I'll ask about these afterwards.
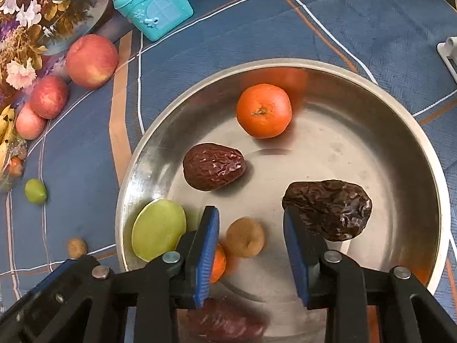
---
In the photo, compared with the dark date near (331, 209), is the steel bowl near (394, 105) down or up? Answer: up
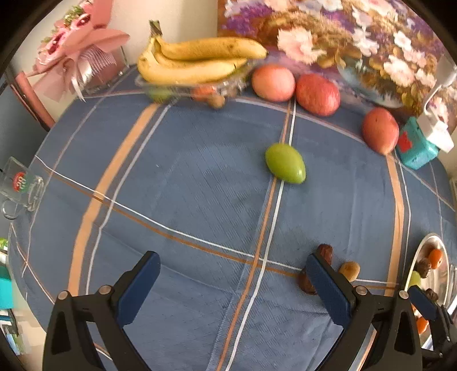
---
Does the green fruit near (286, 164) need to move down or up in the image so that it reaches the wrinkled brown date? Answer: down
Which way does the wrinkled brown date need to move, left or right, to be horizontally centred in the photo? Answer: left
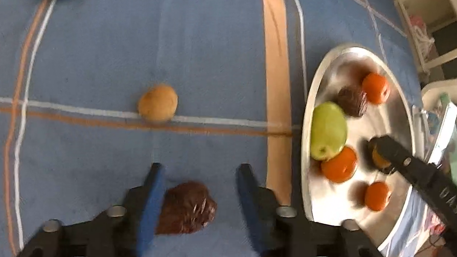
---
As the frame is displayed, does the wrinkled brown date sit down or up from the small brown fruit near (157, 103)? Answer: down
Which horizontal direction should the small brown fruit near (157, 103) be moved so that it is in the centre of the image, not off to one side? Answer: right
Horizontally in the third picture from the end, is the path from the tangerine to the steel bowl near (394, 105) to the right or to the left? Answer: right
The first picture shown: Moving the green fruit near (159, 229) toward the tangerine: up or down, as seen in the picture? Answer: up
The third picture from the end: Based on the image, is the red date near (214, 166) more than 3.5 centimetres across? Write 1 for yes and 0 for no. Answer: 1
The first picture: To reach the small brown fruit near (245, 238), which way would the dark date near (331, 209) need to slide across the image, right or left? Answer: left
